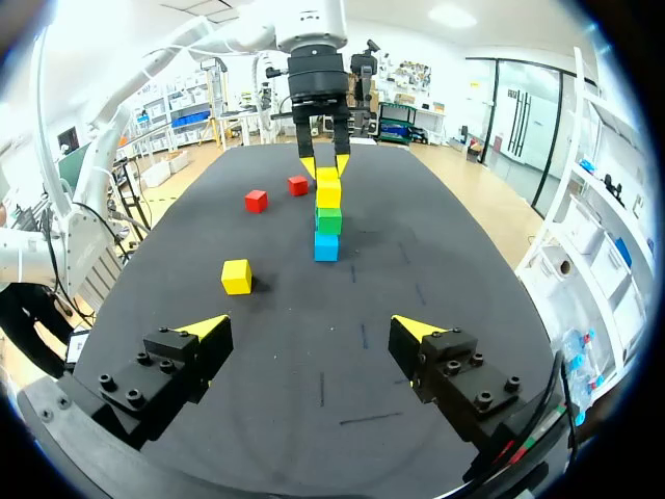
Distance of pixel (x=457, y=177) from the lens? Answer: about 251.3 cm
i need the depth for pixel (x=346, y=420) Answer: about 14.5 cm
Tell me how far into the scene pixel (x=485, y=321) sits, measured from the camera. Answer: about 20.9 cm
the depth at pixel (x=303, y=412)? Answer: about 15.2 cm
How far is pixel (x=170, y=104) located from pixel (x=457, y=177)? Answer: about 541.7 cm
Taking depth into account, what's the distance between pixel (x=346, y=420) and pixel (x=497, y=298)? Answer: about 26.1 cm
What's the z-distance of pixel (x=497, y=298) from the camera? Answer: about 23.3 cm
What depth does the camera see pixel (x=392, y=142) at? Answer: about 355.0 cm
